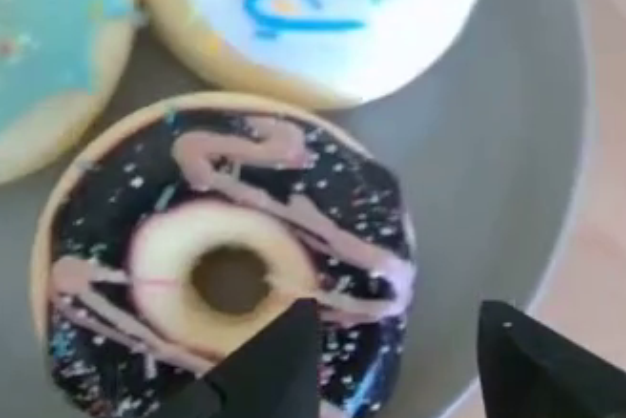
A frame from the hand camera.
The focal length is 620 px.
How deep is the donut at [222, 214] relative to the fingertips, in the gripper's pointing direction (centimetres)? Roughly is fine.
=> 2
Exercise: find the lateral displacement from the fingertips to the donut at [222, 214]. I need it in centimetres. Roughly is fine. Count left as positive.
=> +4
